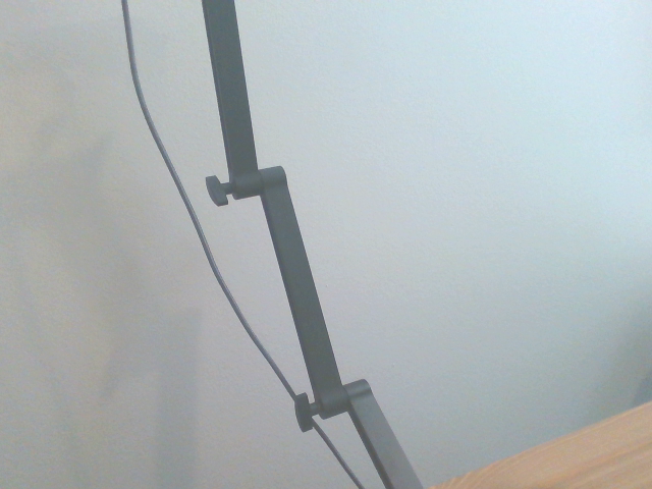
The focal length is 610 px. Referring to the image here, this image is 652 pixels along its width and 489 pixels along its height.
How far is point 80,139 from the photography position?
616 mm

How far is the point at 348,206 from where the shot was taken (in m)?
0.718

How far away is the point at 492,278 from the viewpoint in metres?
0.793

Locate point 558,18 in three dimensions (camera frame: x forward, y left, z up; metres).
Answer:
(0.801, -0.303, 0.301)

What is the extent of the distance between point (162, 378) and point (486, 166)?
1.520 feet

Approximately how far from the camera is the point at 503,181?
78.8 cm

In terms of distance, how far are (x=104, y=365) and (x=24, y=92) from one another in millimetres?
280

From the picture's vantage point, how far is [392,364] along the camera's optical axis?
753mm

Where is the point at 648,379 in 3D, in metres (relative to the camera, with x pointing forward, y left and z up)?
(0.898, -0.470, -0.185)

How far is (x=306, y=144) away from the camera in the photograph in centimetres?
69.5

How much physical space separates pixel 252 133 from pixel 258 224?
134 millimetres

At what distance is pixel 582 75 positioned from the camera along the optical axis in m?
0.819

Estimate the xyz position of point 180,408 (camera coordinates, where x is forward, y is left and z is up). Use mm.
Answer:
(663, 152, -167)

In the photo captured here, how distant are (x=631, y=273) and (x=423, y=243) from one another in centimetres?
33.3

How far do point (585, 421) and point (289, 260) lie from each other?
0.538 meters

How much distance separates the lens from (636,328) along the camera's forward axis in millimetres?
882

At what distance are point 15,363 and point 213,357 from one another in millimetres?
192

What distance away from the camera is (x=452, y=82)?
755 mm
